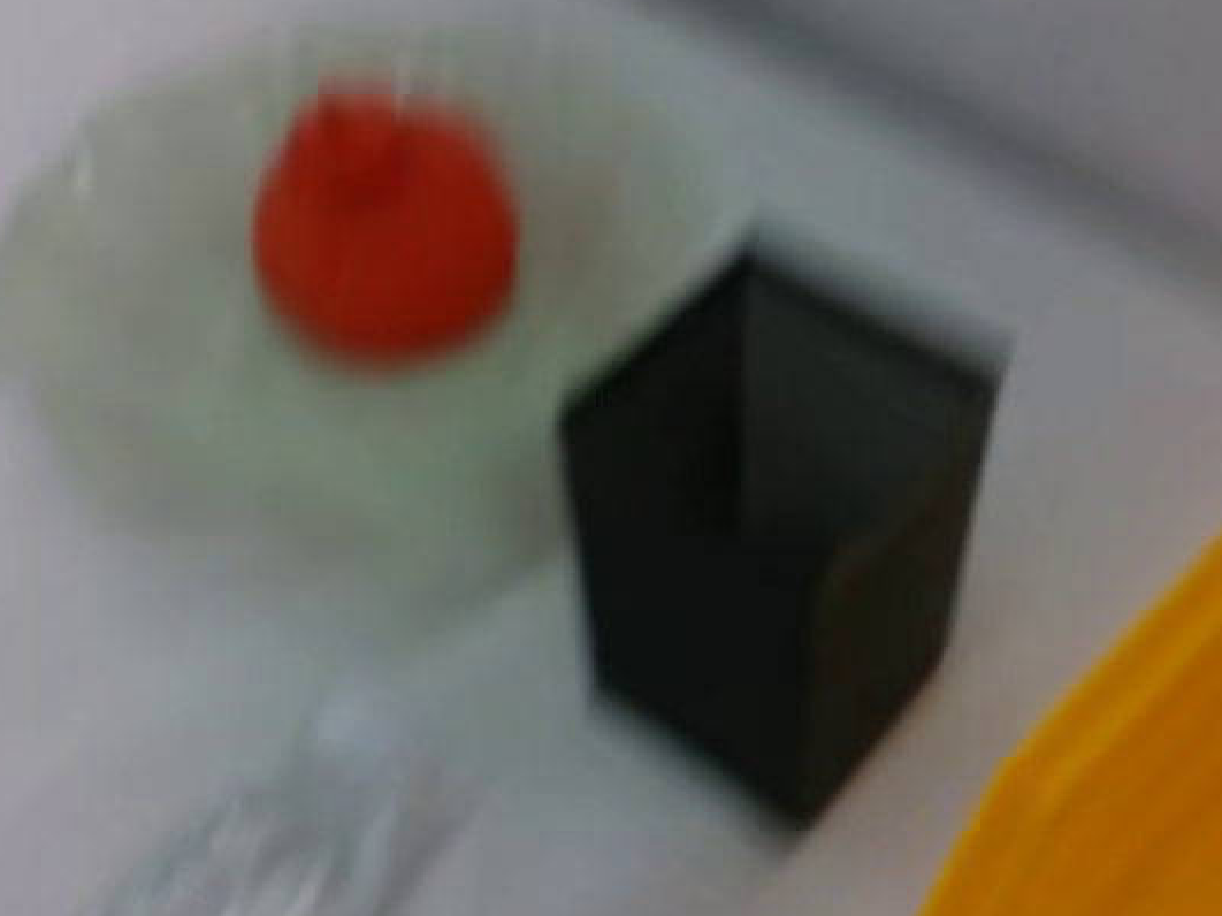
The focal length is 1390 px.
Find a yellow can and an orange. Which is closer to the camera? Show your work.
Yellow can: pixel (1195, 871), depth ≈ 34.6 cm
Orange: pixel (387, 224), depth ≈ 43.3 cm
Depths: 34.6 < 43.3
Closer to the camera: yellow can
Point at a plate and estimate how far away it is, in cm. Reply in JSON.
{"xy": [111, 383], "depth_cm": 43.5}
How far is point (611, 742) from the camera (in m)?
0.378
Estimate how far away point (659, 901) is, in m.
0.349
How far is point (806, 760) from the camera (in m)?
0.333
